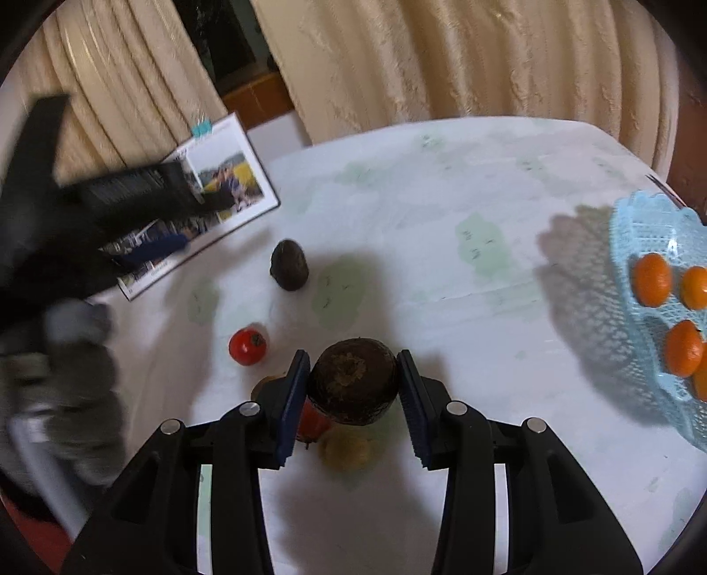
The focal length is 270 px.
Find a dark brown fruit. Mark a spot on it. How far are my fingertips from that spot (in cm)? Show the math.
Where the fingertips would meet: pixel (352, 365), depth ≈ 12.9 cm
Dark brown fruit: pixel (353, 381), depth ≈ 10.3 cm
Forward = object depth − fingertip depth = 10.3 − 12.9 = -2.6 cm
Right of the fingertips ≈ 0.0 cm
Down from the fingertips ≈ -0.1 cm
Straight-line distance = √(forward² + right² + down²) = √((-2.6)² + 0.0² + (-0.1)²) = 2.6 cm
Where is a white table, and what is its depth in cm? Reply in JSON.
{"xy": [442, 185], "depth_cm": 26.3}
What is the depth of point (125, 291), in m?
0.321
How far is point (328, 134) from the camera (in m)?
0.561
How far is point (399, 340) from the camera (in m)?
0.174
